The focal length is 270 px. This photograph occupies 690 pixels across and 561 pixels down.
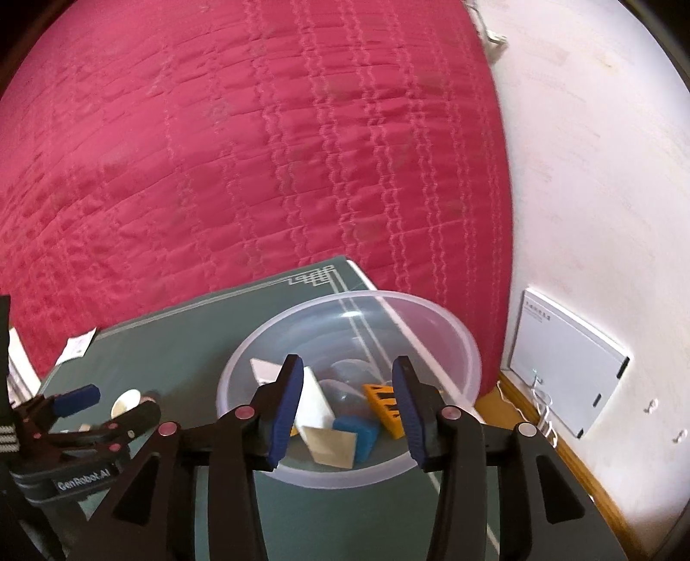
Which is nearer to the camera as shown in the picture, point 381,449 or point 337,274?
point 381,449

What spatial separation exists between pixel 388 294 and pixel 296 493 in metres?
0.22

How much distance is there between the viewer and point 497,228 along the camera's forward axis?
61.9cm

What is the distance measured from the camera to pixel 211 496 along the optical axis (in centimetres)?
4.2

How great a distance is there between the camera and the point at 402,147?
19.23 inches

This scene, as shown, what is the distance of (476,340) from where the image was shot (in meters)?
0.75

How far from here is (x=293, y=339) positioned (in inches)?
11.49

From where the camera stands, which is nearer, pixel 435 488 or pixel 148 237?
pixel 435 488

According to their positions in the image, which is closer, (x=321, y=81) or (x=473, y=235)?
(x=321, y=81)

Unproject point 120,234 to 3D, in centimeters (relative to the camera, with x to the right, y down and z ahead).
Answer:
(-48.0, -12.2, 40.7)

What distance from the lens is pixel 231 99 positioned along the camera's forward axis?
1.236 feet

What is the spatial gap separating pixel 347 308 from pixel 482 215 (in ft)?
1.62

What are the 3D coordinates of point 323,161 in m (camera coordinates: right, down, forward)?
(-0.044, -0.251, 0.469)

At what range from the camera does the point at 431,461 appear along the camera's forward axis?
6.2 cm

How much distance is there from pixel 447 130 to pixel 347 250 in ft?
1.19

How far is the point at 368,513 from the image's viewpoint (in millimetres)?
125

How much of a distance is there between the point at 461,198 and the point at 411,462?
589 millimetres

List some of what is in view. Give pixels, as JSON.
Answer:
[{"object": "cream wall", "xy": [604, 172]}, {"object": "clear plastic round bowl", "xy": [431, 306]}]
